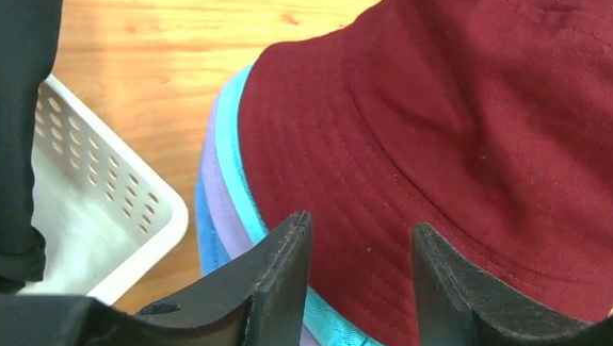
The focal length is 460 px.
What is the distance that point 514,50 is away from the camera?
129 millimetres

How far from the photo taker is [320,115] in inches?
7.28

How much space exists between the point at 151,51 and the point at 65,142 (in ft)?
0.417

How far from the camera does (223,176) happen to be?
0.626 ft

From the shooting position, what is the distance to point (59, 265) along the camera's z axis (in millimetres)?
300

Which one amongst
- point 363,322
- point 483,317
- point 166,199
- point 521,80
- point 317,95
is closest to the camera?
point 483,317

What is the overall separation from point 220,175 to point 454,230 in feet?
0.317

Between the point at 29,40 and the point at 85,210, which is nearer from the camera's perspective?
the point at 29,40

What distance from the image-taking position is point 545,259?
0.149m

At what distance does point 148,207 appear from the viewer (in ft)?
0.912

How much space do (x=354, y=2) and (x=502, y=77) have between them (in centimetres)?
41.0

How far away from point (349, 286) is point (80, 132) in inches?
7.37

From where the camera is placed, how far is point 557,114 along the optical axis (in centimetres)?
12.9

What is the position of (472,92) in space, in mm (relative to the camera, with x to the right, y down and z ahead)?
(53, -26, 140)

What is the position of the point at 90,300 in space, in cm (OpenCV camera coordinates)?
(-1.7, 1.0, 3.8)

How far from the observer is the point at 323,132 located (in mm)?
181

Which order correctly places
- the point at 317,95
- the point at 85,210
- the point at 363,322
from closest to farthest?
the point at 363,322, the point at 317,95, the point at 85,210

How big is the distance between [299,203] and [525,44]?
0.095 m

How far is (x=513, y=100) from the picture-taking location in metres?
0.134

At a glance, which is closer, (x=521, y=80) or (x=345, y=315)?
(x=521, y=80)

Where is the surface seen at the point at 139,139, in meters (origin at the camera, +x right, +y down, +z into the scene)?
(-0.121, -0.024, 0.353)

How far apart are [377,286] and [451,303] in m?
0.086

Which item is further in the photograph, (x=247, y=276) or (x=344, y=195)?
(x=344, y=195)
